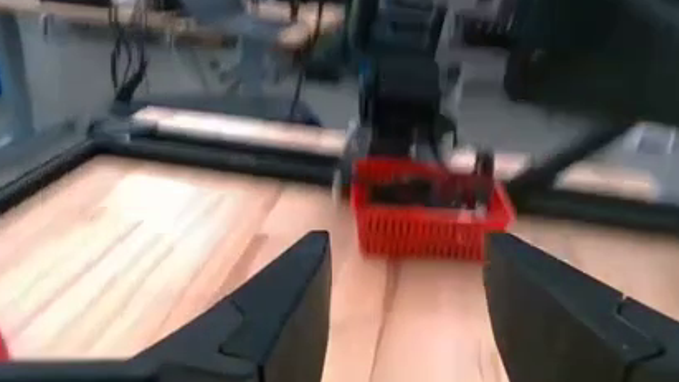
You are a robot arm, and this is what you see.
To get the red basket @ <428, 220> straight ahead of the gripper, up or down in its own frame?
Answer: Down
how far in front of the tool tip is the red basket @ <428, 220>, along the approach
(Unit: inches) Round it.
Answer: ~14 inches
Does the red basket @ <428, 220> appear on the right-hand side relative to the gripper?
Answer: Yes
